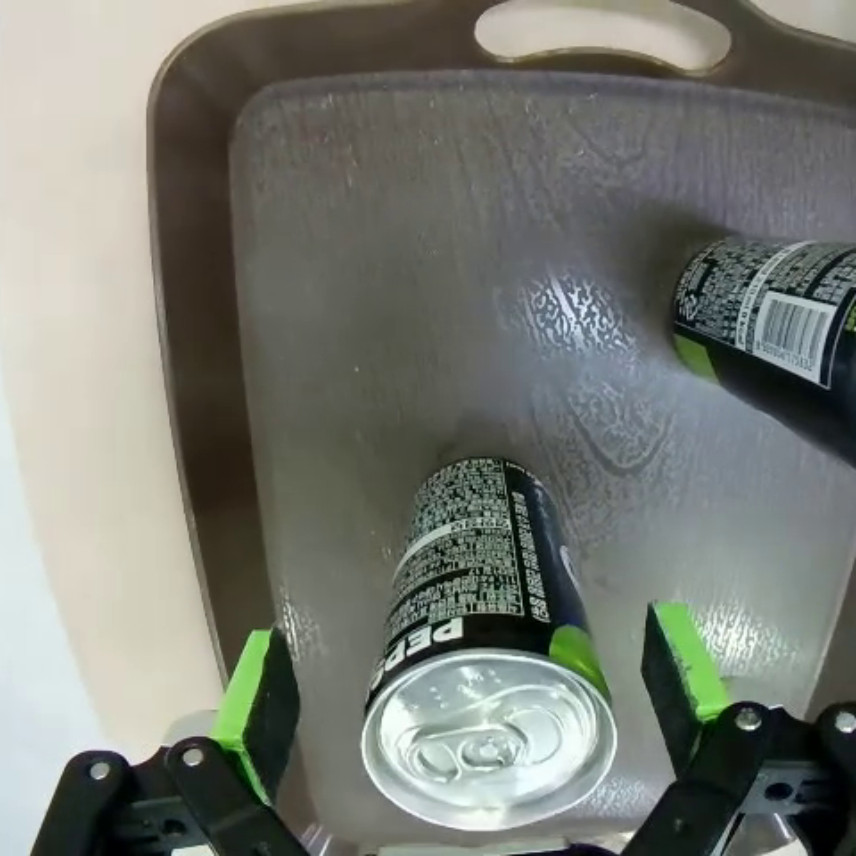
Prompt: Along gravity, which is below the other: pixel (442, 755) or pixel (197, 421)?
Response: pixel (197, 421)

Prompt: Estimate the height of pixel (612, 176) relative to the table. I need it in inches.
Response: 0.0

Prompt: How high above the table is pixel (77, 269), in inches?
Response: 0.0

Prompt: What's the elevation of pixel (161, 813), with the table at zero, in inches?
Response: 6.0

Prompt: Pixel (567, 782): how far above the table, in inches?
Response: 4.7

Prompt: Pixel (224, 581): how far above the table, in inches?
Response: 0.9

